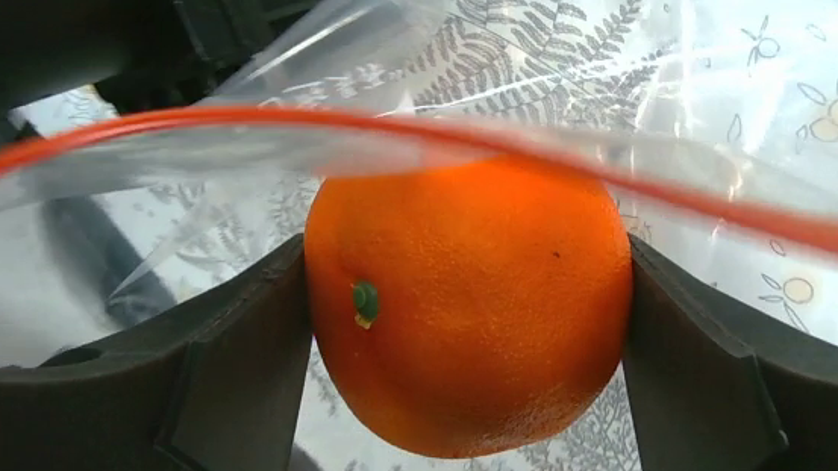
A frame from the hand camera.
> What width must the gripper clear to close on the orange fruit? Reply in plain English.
Measured across, the orange fruit comes to 0.065 metres.
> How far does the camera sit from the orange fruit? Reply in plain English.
The orange fruit is at a depth of 0.107 metres.
